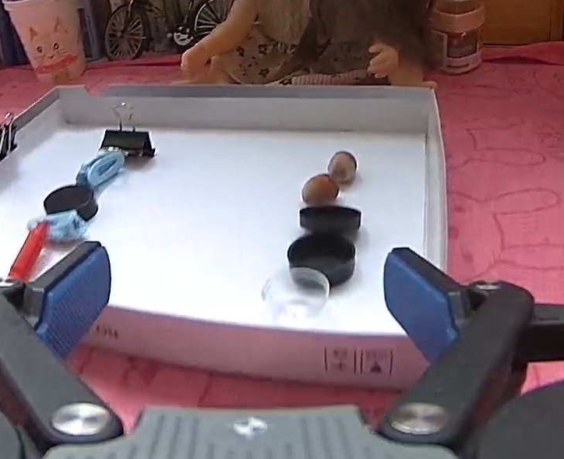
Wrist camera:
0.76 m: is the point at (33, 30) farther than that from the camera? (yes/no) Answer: no
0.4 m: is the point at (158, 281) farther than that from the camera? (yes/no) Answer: no
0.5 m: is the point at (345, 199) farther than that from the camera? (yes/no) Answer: no
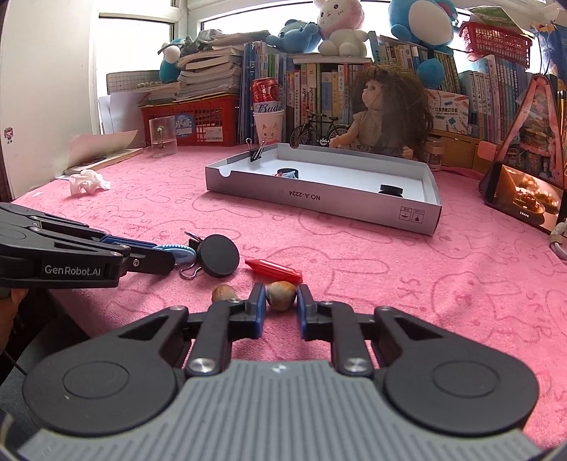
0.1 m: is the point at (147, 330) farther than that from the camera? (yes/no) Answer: no
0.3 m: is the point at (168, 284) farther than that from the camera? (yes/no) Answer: no
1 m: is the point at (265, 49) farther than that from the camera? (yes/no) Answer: no
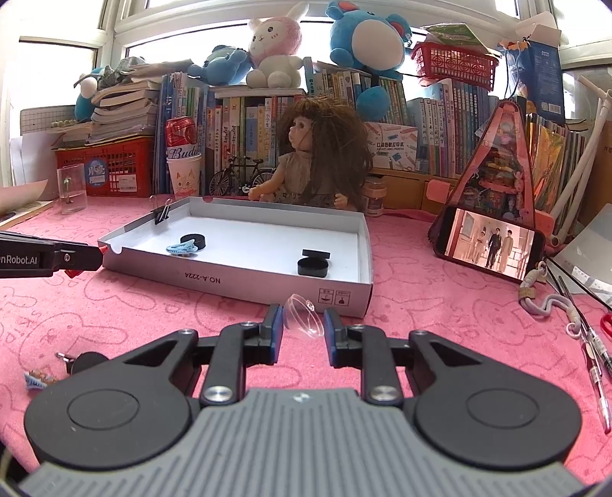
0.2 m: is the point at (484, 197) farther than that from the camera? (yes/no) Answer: yes
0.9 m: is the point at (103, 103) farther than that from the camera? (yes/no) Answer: no
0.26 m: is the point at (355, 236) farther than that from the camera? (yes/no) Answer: yes
